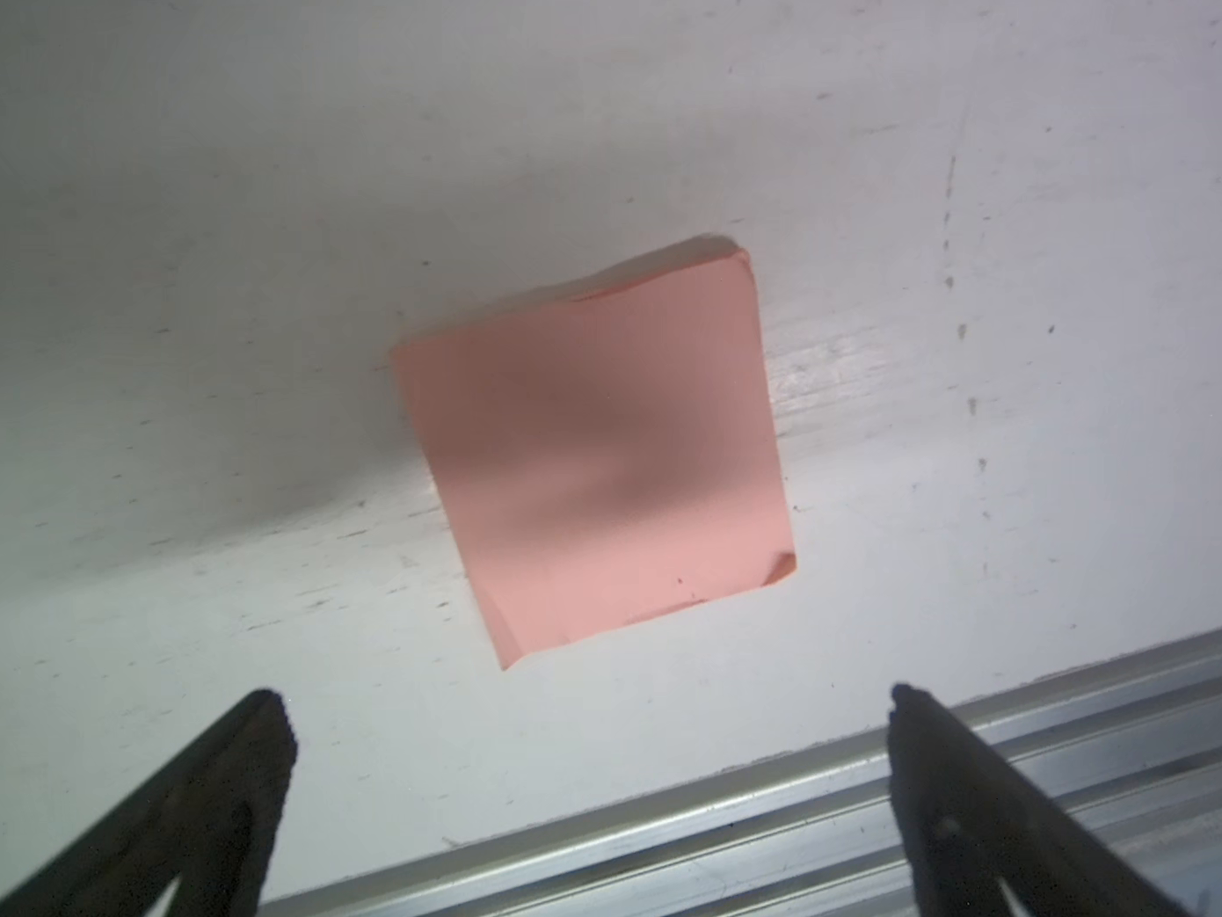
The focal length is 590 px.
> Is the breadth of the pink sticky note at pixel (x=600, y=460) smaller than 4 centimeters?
No.
